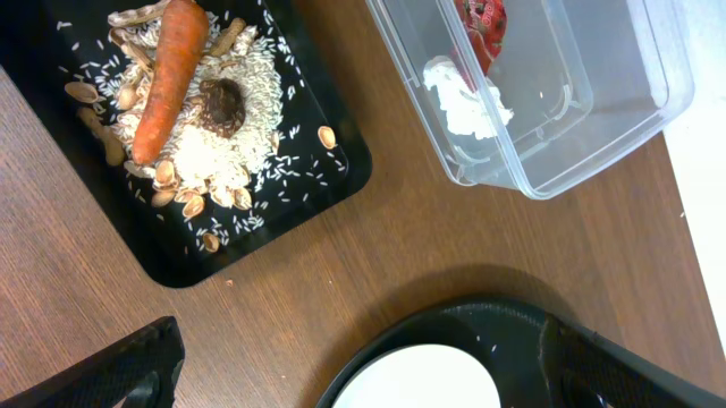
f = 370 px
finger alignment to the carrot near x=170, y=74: Left by 14 cm and up by 4 cm.
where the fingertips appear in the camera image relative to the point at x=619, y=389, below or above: Above.
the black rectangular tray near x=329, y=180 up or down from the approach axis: Down.
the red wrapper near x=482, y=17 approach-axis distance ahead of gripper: 30 cm.
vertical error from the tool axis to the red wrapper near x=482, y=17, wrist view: Up by 8 cm.
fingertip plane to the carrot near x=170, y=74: 20 cm.
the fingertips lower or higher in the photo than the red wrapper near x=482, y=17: Lower.
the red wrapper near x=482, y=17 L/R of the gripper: Right.
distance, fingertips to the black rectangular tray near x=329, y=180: 24 cm.
